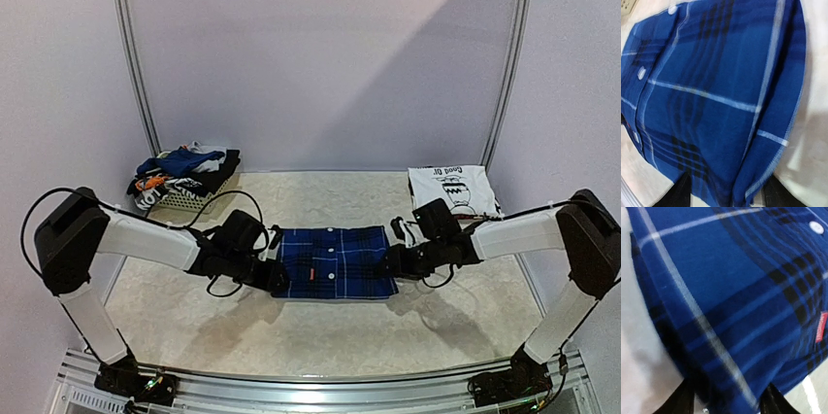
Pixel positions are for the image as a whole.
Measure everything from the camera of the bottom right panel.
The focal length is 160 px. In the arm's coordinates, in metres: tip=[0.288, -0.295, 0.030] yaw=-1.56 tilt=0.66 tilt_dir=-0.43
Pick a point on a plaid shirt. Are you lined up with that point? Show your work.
Plaid shirt: at (754, 290)
Where the gripper would land if lowered straight down: (726, 385)
Error right in the picture: about 0.024 m
Error up in the picture: about 0.067 m
Picture right, in the arm's axes = (cos(yaw), sin(yaw)) = (cos(-1.56), sin(-1.56)) = (0.011, -1.000)
Picture up, in the arm's axes = (-sin(yaw), cos(yaw)) = (1.000, 0.011)
Move = error right * picture right + error up * picture up = 0.024 * (0.011, -1.000) + 0.067 * (1.000, 0.011) = (0.067, -0.023) m
Target = tip + move = (0.288, -0.295) + (0.067, -0.023) = (0.355, -0.318) m
Distance to move = sqrt(0.067^2 + (-0.023)^2) = 0.071 m
Lined up (within 0.02 m)? 0.071 >= 0.02, so no
